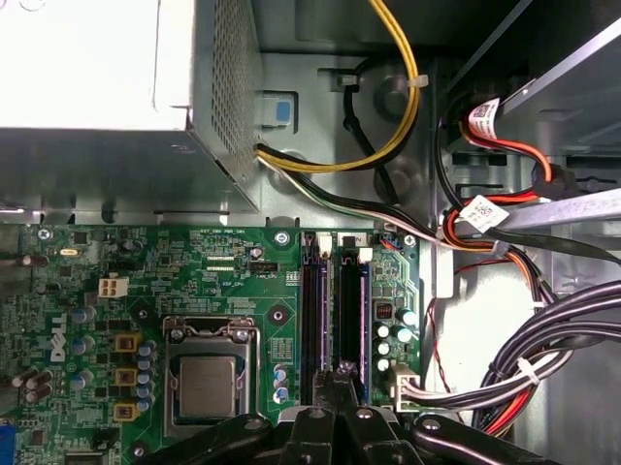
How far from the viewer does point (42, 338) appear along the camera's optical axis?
0.692ft

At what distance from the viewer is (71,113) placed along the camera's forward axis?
77mm

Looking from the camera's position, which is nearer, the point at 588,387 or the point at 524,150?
the point at 524,150

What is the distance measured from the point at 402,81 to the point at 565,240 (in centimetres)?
13.5

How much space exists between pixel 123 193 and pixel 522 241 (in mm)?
167

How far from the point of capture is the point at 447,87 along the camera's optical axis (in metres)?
0.229

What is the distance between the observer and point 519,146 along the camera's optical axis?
0.154 meters

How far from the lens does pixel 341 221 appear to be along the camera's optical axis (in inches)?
8.98

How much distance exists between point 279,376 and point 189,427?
0.055m

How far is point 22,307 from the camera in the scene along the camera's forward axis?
21.1 cm

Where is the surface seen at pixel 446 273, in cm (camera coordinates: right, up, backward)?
(8.1, -2.1, -22.6)

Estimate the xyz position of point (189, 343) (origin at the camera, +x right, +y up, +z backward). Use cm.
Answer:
(-6.5, -5.8, -20.9)

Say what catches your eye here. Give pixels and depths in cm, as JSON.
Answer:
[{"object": "board", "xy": [223, 262], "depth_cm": 21.7}, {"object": "CPU socket", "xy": [209, 373], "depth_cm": 20.7}]

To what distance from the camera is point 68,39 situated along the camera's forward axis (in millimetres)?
77

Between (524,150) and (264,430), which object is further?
(524,150)

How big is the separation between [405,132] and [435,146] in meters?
0.015

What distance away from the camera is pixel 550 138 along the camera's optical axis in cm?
19.7

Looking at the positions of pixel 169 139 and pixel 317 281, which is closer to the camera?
pixel 169 139
